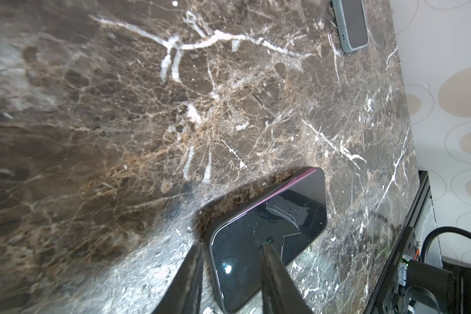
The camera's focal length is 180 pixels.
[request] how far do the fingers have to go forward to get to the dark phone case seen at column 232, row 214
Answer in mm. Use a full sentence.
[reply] For the fingertips to be even with the dark phone case, the arm must advance 45 mm.
